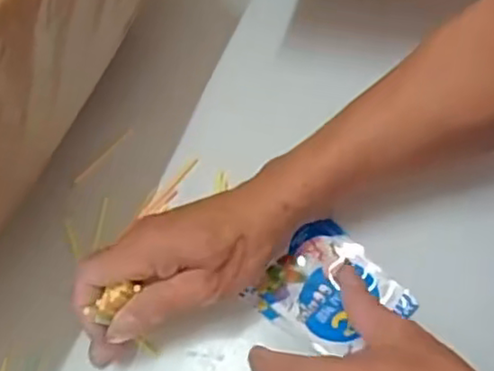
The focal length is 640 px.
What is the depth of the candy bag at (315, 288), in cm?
44.3
